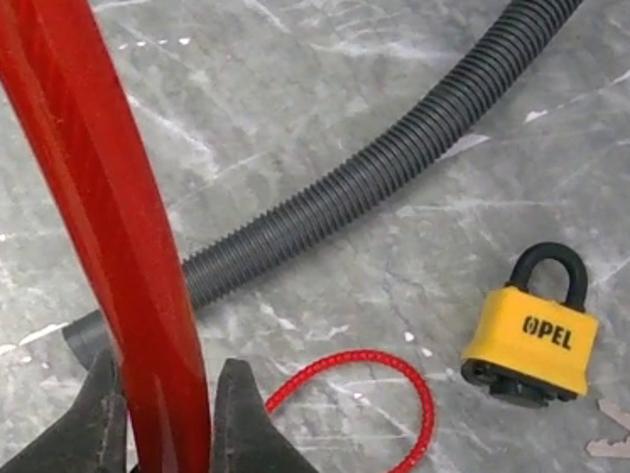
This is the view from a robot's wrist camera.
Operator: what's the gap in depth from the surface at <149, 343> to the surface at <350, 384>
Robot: About 24.2 cm.
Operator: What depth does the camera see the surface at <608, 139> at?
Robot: About 36.0 cm.
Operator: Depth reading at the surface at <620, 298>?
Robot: About 35.2 cm.
